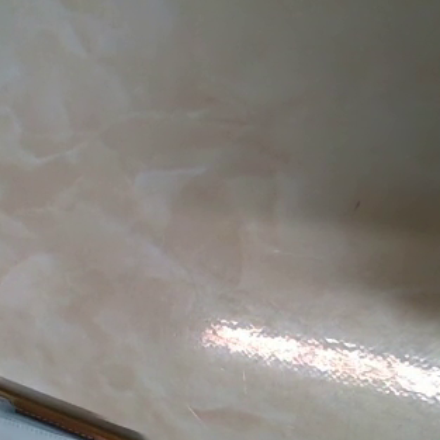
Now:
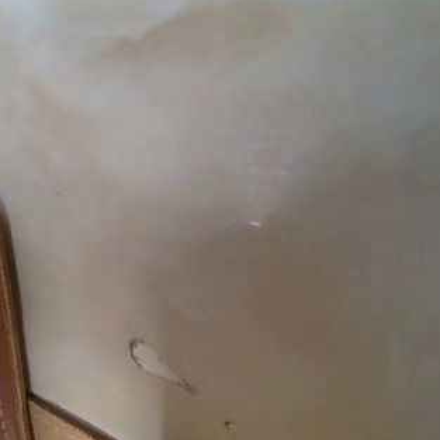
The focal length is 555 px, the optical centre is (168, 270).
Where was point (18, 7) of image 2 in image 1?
[152, 387]
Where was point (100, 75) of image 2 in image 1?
[187, 418]
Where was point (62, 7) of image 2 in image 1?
[171, 393]
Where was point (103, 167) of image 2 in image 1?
out of view
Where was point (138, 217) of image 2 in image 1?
out of view
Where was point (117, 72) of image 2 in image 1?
[194, 419]
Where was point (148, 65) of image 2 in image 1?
[207, 421]
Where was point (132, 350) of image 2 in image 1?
out of view
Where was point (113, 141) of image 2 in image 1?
out of view
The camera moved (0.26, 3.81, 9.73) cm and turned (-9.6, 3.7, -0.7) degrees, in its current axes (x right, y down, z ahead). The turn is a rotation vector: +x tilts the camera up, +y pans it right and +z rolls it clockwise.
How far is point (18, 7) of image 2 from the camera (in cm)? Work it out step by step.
Match in image 1: (152, 387)
Lens distortion: small
With the camera's turn undone = (152, 387) rotated by (9.6, -3.7, 0.7) degrees = (116, 292)
Parallax in y = 292 - 7 = 285 px
Pixels from centre = 292 - 270 = 22 px
Depth = (focal length × move down - pixels from centre × move ahead) / parallax = (555 × 3.81 - 22 × 9.73) / 285 = (2114.55 - 214.06) / 285 = 1900.49 / 285 = 6.7 cm
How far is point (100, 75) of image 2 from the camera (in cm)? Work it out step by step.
Match in image 1: (187, 418)
Lens distortion: small
With the camera's turn undone = (187, 418) rotated by (9.6, -3.7, 0.7) degrees = (150, 322)
Parallax in y = 322 - 75 = 247 px
Pixels from centre = 322 - 270 = 52 px
Depth = (focal length × move down - pixels from centre × move ahead) / parallax = (555 × 3.81 - 52 × 9.73) / 247 = (2114.55 - 505.96) / 247 = 1608.59 / 247 = 6.5 cm
